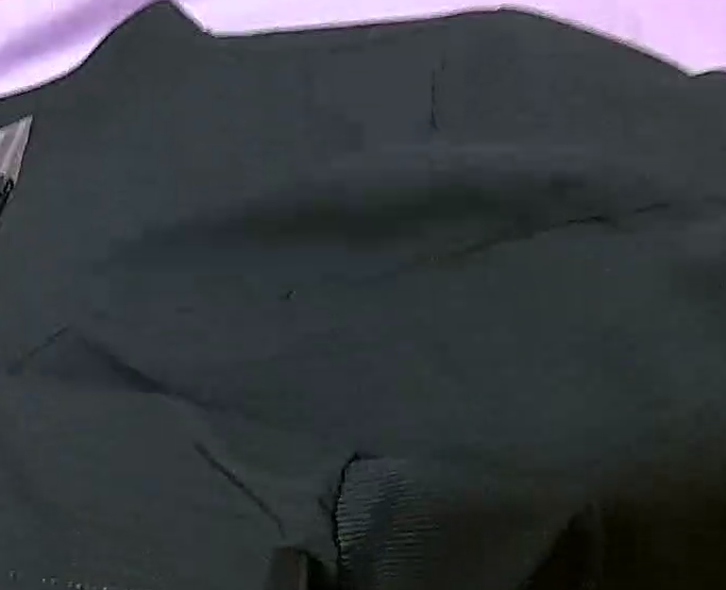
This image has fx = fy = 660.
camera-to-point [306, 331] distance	15 cm
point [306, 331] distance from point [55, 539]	7 cm
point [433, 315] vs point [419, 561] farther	Point [433, 315]
